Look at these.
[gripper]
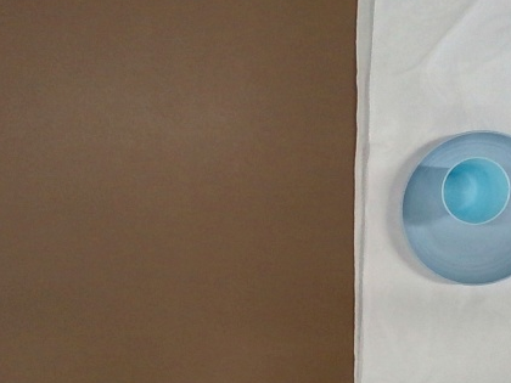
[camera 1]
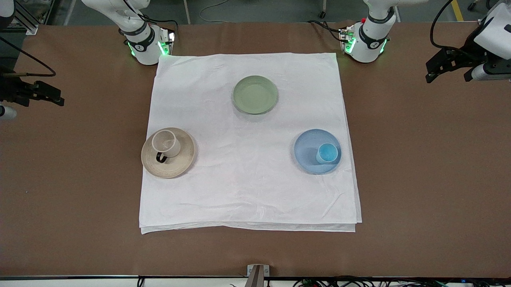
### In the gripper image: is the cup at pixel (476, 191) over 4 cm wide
yes

